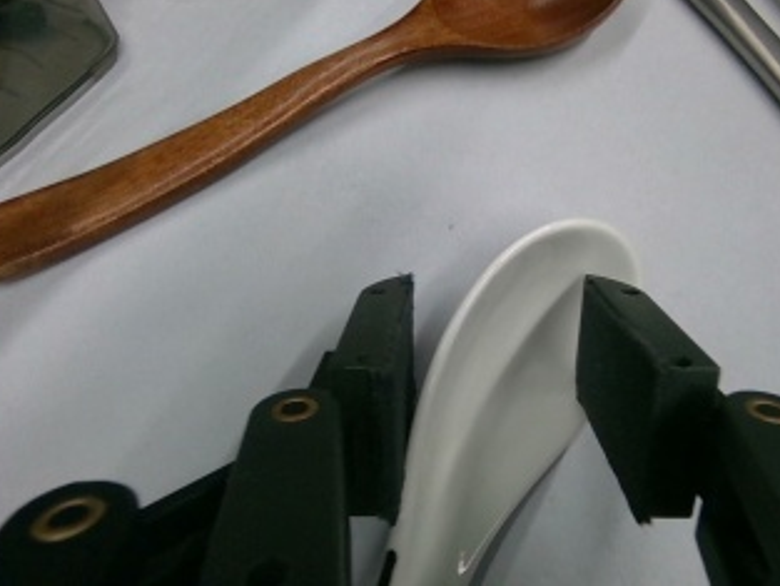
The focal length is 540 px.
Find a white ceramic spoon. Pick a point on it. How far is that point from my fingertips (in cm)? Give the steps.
Where the fingertips would meet: at (497, 322), depth ≈ 11.4 cm
White ceramic spoon: at (499, 415), depth ≈ 9.5 cm
Ahead = object depth − fingertip depth = 9.5 − 11.4 = -1.9 cm
Right of the fingertips ≈ -0.1 cm
Down from the fingertips ≈ 1.5 cm
Total distance = √(ahead² + right² + down²) = √((-1.9)² + (-0.1)² + 1.5²) = 2.4 cm
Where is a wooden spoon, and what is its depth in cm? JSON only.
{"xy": [467, 21], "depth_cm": 13.9}
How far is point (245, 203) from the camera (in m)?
0.126
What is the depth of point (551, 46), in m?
0.143
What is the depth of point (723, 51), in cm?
16.0
